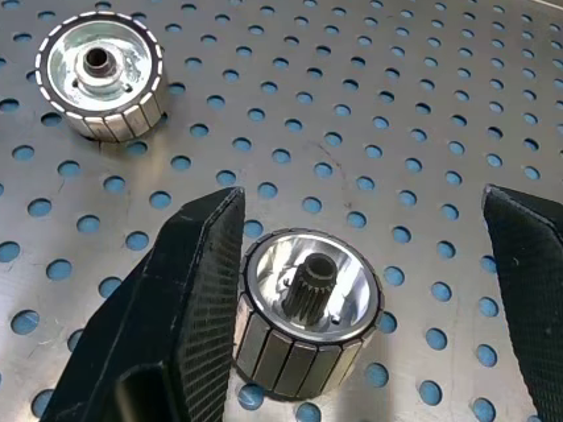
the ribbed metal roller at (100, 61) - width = 37mm
